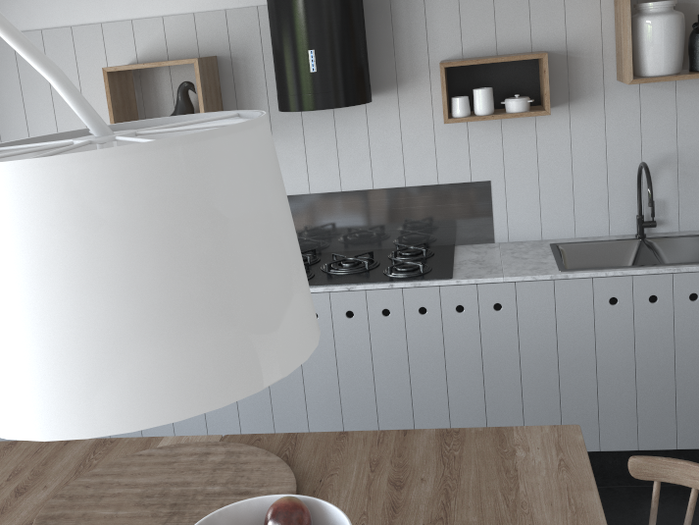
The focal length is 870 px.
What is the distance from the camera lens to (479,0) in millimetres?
3782

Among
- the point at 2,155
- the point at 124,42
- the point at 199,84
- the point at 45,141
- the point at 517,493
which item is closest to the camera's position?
the point at 2,155

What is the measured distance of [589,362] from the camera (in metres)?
3.57

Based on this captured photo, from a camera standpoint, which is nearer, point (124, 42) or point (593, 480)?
point (593, 480)

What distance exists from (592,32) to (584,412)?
163 cm

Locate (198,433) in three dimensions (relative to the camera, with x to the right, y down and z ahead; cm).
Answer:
(-67, 75, 390)

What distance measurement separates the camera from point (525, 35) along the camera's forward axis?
3.80 metres

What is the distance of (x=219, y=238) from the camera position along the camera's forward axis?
922 mm

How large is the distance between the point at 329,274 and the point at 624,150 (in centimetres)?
143

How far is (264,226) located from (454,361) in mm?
2756

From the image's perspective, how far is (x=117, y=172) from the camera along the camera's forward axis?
86 cm

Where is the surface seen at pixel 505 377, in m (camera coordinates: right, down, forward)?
(0.65, 0.47, 3.63)

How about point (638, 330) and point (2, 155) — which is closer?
point (2, 155)

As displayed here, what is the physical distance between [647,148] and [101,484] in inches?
110

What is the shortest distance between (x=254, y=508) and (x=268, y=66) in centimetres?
267

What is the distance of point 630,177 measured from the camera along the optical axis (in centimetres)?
390

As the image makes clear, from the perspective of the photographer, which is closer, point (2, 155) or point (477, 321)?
point (2, 155)

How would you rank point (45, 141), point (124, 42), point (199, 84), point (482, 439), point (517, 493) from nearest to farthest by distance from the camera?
point (45, 141)
point (517, 493)
point (482, 439)
point (199, 84)
point (124, 42)

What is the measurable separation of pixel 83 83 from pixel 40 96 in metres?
0.24

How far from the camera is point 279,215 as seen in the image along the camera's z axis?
102 cm

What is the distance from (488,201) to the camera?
402 cm

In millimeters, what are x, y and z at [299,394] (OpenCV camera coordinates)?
(-214, 568, 3782)

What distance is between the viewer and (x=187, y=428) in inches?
153
